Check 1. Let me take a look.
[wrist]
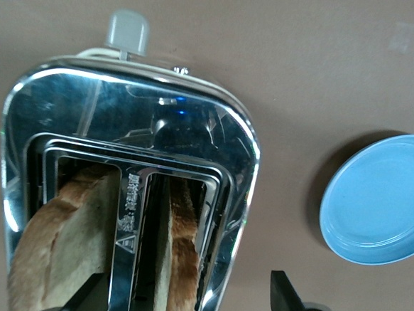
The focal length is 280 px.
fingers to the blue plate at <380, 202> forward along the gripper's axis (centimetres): 22.5
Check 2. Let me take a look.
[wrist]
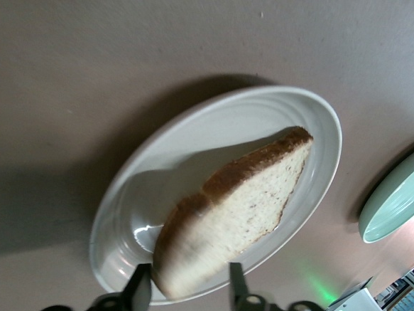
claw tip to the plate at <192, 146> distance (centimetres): 7.9
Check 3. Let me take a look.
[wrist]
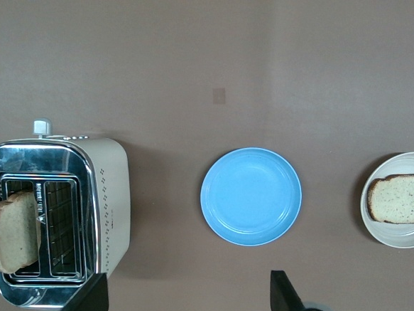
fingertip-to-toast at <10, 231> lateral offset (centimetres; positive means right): -25.0
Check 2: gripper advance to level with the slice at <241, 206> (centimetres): 1.5
